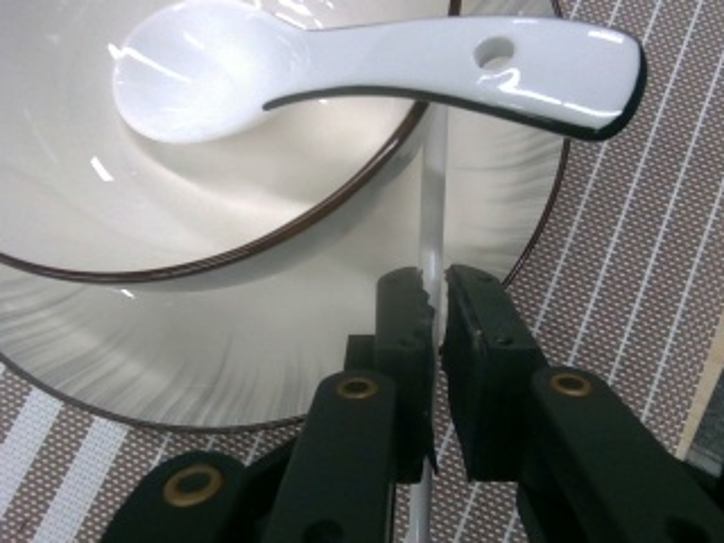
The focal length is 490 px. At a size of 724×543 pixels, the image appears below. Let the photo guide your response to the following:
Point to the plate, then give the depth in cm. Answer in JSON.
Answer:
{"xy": [250, 349], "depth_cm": 14.1}

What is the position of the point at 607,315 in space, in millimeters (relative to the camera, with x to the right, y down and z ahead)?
(75, 14, 146)

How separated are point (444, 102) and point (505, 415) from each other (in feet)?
0.163

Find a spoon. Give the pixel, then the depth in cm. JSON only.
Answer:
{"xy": [363, 69], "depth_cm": 8.9}

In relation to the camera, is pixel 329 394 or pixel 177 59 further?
pixel 177 59

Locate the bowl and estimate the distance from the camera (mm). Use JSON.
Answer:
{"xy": [46, 170], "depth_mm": 120}

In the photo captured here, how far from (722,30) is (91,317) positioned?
223 millimetres

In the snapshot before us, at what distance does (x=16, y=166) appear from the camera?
0.114 meters

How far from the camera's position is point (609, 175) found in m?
0.154

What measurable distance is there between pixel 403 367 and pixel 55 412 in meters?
0.132

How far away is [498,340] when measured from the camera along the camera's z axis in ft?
0.240

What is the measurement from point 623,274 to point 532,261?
28mm

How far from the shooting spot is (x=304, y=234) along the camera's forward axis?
0.086 metres

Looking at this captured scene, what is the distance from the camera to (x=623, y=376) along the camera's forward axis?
0.469 ft

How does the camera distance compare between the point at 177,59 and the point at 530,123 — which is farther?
the point at 177,59

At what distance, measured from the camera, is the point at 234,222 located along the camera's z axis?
139mm

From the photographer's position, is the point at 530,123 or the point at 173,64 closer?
the point at 530,123

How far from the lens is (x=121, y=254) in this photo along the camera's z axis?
11.1 cm

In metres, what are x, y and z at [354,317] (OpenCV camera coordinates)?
(-0.002, 0.013, 0.141)

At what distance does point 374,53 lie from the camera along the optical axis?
8.8 cm
